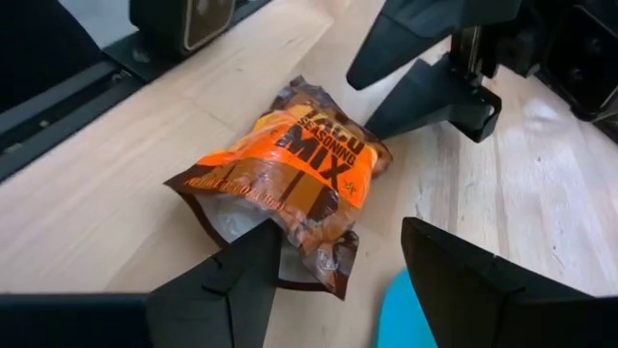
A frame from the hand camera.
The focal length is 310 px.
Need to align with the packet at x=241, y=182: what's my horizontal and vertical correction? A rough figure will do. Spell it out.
left by three centimetres, up by two centimetres
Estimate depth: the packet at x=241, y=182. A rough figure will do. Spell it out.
ten centimetres
